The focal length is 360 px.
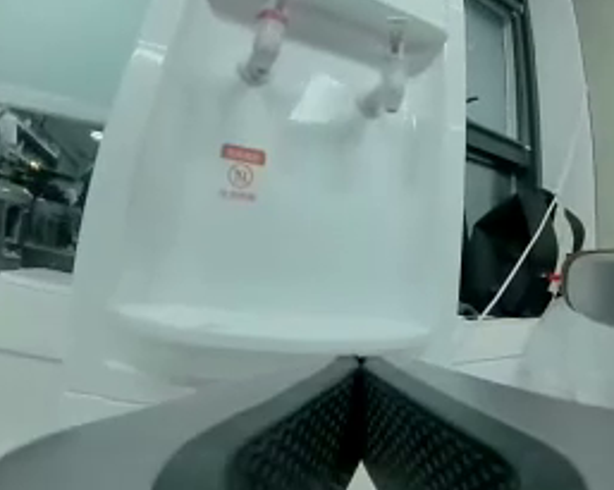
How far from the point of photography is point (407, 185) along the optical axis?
313 mm

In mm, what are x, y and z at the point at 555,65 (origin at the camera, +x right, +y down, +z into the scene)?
(1097, -775, 1241)

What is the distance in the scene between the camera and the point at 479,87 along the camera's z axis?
1324 millimetres

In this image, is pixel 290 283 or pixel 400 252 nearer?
pixel 290 283

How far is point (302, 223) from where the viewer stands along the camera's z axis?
285 mm

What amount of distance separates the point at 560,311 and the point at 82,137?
1.301 m

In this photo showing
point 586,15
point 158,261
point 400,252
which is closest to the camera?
point 158,261

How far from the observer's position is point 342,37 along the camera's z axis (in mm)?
296

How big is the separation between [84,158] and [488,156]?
1.399m

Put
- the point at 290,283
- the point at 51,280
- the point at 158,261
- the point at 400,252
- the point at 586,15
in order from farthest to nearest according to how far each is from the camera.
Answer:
1. the point at 586,15
2. the point at 51,280
3. the point at 400,252
4. the point at 290,283
5. the point at 158,261

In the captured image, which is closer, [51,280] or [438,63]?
[438,63]

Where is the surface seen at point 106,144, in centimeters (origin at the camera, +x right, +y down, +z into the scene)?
(-13.1, -6.1, 21.5)

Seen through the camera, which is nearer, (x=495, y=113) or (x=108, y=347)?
(x=108, y=347)

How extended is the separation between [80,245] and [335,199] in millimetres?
188

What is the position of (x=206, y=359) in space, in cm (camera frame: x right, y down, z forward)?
(-6.2, 7.2, 22.3)

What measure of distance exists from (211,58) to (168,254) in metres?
0.154

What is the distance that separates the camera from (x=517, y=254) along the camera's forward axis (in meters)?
1.001

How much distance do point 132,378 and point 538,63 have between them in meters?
1.854

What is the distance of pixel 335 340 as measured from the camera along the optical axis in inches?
9.43

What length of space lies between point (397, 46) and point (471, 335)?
770 millimetres

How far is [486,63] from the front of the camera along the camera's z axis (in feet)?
4.434

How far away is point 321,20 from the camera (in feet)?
0.941

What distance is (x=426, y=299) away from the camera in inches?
11.66
